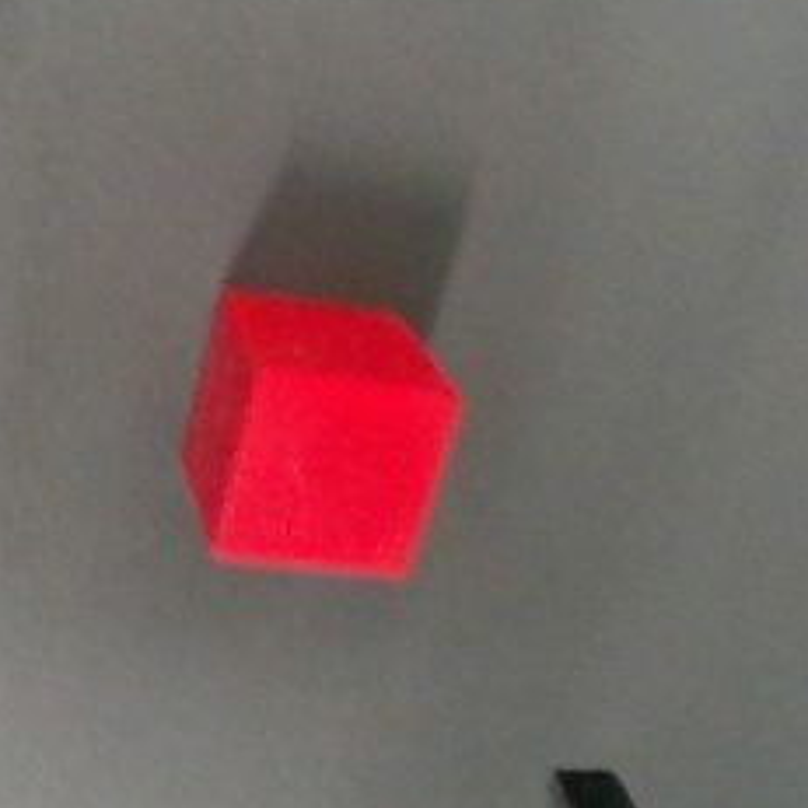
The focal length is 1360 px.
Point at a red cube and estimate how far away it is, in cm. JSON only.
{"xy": [323, 424], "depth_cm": 21.7}
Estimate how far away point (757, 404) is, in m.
0.275
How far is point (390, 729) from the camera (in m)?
0.293
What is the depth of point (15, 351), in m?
0.240
